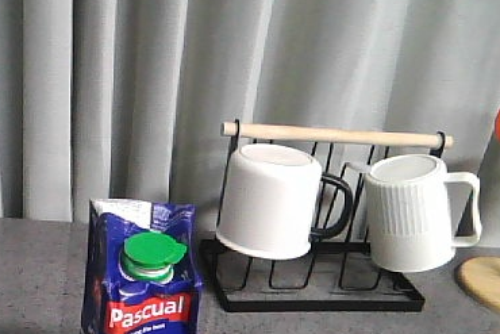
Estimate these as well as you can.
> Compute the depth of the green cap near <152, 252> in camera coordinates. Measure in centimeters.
About 37.0 cm.
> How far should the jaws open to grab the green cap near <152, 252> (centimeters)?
That'd be about 3.0 cm.
